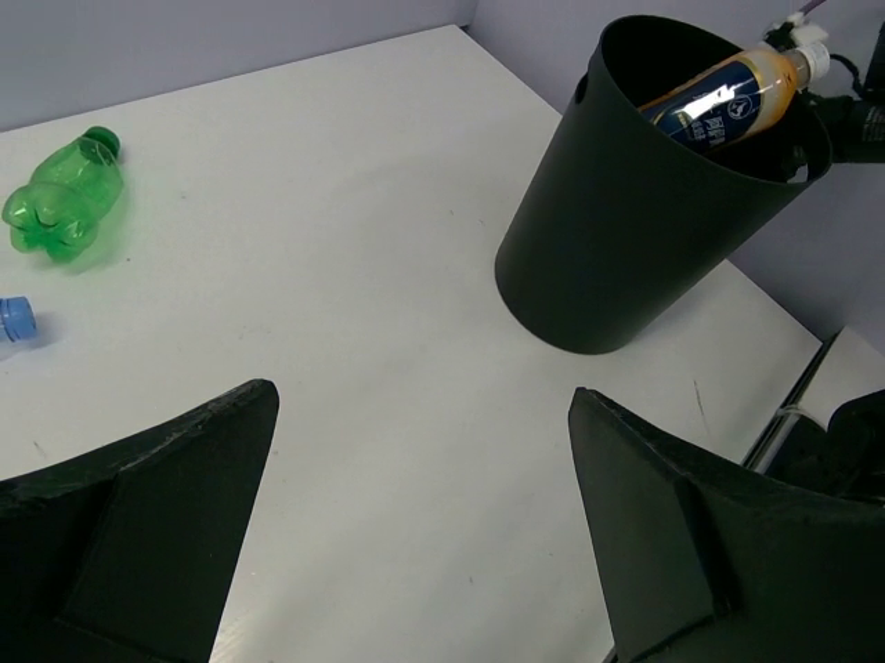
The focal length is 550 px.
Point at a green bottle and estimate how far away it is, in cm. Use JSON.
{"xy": [53, 214], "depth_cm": 41.2}
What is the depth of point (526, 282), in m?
0.526
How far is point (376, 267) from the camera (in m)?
0.547
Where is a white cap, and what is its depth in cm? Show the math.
Pixel: (816, 51)
Edges: (809, 44), (823, 77)
Size in pixels = √((823 − 809)² + (77 − 44)²) = 36 px
Real size ≈ 2.8 cm
Depth = focal length × real size ÷ size in pixels = 550 × 2.8 ÷ 36 = 42.8 cm
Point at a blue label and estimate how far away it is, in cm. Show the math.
Pixel: (716, 109)
Edges: (693, 85), (724, 143)
Size in pixels = √((724 − 693)² + (143 − 85)²) = 66 px
Real size ≈ 5.2 cm
Depth = focal length × real size ÷ size in pixels = 550 × 5.2 ÷ 66 = 43.3 cm
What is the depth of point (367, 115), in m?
0.668
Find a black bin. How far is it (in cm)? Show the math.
Pixel: (628, 214)
Edges: (570, 104), (711, 268)
Size in pixels = √((711 − 570)² + (268 − 104)²) = 216 px
Real size ≈ 17.6 cm
Depth = focal length × real size ÷ size in pixels = 550 × 17.6 ÷ 216 = 44.8 cm
